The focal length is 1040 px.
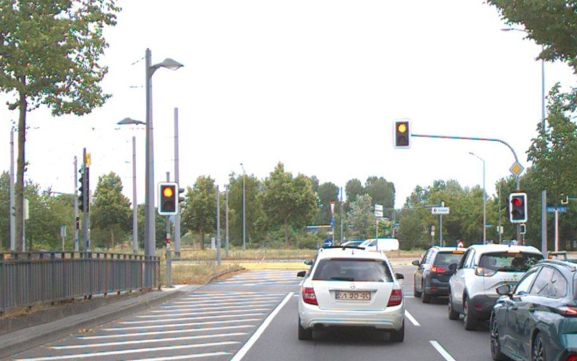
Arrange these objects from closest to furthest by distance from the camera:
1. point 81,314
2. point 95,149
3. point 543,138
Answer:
point 81,314 < point 543,138 < point 95,149

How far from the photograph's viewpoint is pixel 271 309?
24.3 metres

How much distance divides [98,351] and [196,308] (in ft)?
30.1

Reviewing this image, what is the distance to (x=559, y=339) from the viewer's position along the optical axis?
11286 millimetres

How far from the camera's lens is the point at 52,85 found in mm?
19430

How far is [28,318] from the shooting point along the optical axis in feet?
54.8

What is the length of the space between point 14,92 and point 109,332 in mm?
4111

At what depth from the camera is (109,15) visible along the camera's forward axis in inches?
731

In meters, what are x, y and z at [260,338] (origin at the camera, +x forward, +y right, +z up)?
(17.12, -0.46, -2.49)

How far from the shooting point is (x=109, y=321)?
19979mm

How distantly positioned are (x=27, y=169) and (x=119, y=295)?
21.2 ft

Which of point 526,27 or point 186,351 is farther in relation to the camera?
point 526,27

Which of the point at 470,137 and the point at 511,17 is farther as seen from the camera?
the point at 470,137

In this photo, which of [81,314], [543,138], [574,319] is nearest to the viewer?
[574,319]

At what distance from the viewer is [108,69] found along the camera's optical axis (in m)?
20.1

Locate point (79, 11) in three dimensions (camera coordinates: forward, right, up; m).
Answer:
(19.35, -3.77, 2.89)

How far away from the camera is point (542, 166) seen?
93.2 ft

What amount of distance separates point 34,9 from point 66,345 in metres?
7.05

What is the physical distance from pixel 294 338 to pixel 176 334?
203 cm

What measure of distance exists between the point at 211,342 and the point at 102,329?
9.13ft

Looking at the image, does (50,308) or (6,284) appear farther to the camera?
(50,308)

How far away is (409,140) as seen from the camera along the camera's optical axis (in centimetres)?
3611

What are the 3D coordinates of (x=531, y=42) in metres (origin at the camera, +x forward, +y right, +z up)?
(18.66, 4.40, 2.38)
